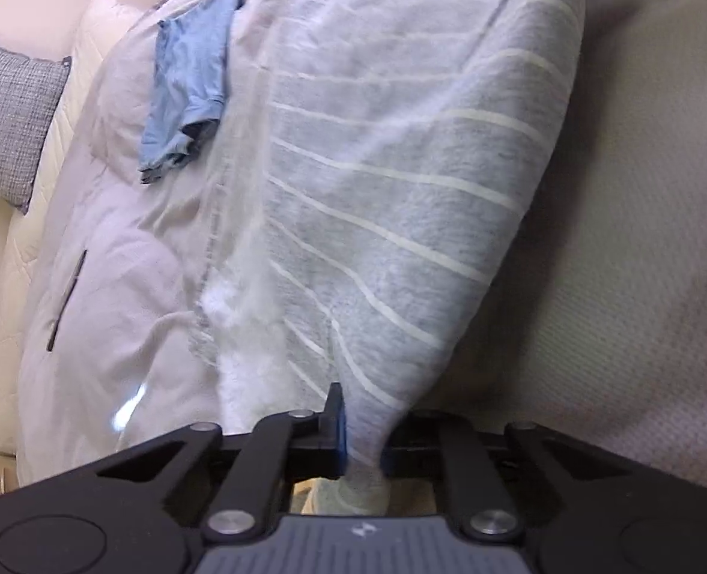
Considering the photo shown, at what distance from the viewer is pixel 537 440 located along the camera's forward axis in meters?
0.08

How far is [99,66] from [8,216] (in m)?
0.55

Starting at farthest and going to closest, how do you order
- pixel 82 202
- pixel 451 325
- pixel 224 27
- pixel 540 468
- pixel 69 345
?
pixel 82 202, pixel 69 345, pixel 224 27, pixel 451 325, pixel 540 468

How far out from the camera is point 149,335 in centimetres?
40.0

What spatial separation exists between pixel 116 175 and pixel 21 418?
491 millimetres

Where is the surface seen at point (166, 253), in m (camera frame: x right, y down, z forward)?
(-0.190, -0.034, 0.424)

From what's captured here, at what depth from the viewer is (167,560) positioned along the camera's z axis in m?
0.05

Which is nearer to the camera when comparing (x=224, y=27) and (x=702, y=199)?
(x=702, y=199)

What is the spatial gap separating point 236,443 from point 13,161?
125.1 cm

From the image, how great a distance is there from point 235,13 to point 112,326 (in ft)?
1.19

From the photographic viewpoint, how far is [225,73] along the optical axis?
37.6 cm

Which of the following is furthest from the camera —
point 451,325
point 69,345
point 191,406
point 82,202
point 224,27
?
point 82,202

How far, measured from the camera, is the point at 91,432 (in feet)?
1.50

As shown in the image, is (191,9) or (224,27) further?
(191,9)

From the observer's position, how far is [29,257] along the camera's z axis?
100.5 cm

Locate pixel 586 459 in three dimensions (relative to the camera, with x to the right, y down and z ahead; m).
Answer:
(0.043, 0.032, 0.071)

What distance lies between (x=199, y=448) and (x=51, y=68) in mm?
1269

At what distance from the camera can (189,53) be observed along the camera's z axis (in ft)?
1.44

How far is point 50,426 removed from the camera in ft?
1.70

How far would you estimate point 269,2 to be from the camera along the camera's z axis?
0.34 metres

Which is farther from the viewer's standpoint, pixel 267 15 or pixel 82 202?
pixel 82 202

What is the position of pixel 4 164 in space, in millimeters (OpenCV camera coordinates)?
(-934, -325, 887)

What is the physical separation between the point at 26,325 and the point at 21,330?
0.659 feet
